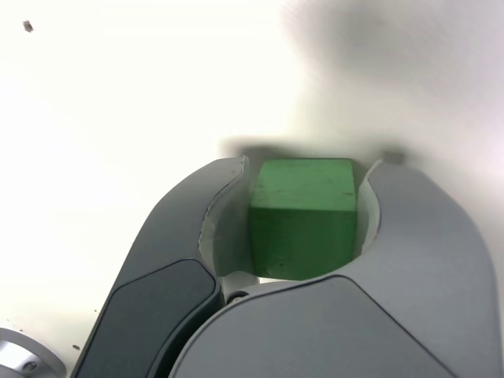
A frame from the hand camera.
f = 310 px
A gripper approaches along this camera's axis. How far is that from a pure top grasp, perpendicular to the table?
34°

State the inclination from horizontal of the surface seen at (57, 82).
0°

